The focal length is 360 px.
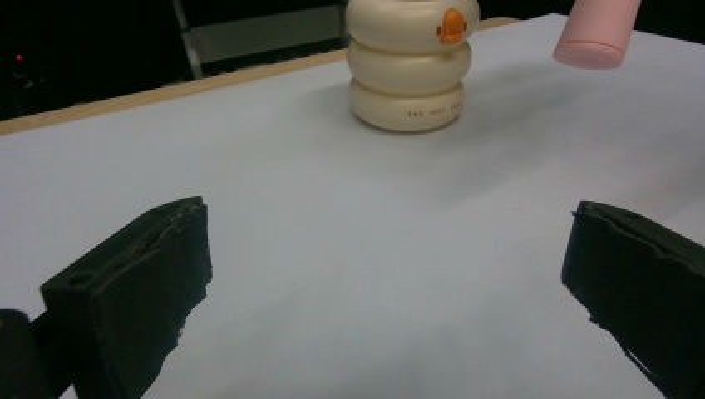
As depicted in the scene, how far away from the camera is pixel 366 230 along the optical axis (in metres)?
0.216

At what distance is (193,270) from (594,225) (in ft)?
0.290

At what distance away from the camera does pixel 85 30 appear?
139.9 centimetres

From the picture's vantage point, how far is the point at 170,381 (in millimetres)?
149

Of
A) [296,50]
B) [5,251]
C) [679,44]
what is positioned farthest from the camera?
[296,50]

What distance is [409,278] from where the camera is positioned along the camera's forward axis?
0.187 metres

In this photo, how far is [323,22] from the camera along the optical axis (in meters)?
1.739

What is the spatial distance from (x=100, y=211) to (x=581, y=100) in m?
0.414

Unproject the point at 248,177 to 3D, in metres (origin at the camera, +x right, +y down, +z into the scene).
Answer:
(-0.075, -0.017, 0.262)

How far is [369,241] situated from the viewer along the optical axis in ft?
0.683

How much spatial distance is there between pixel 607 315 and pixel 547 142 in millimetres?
245

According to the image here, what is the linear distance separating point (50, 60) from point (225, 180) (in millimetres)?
1692

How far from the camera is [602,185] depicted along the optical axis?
0.243 metres

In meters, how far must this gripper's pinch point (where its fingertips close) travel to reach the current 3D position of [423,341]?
0.076

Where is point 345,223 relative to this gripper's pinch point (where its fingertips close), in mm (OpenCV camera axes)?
(-14, 7, 107)

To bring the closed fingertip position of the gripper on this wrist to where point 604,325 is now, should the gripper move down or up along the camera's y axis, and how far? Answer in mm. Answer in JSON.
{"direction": "down", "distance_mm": 20}

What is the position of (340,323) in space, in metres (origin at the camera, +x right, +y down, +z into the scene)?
(-0.006, 0.058, 0.169)

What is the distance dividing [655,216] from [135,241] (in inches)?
10.71

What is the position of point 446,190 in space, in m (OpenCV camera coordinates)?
(0.063, -0.006, 0.243)

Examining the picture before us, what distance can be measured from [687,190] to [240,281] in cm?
28.9

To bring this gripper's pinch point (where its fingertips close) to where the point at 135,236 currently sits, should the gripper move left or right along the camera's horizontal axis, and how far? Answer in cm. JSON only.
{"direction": "left", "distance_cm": 5.1}

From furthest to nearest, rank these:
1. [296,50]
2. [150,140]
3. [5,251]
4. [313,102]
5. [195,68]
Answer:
[296,50] > [195,68] > [313,102] > [150,140] > [5,251]

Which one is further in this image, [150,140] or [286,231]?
[150,140]

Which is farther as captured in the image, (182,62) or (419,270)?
(182,62)

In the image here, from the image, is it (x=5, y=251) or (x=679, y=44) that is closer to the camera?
(x=5, y=251)

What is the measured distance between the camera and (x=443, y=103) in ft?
0.942

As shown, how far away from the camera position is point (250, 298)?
18.1 cm
